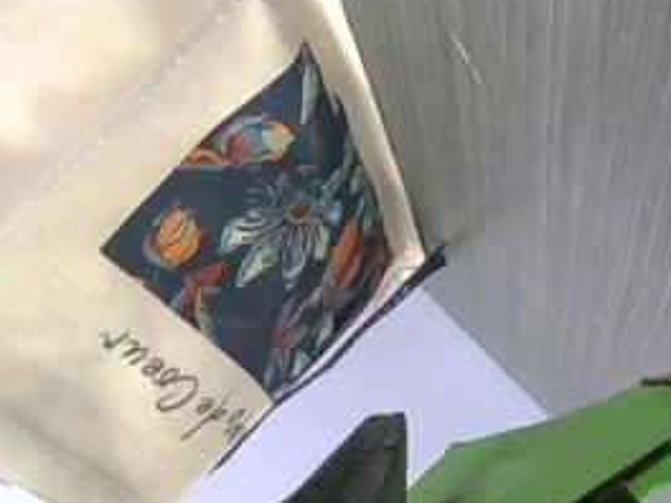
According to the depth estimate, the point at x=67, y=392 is 458 millimetres from the camera.
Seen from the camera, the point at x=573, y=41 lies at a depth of 298 millimetres.
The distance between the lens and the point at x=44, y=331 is 448 millimetres.
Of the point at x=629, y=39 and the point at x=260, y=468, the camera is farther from the point at x=260, y=468.
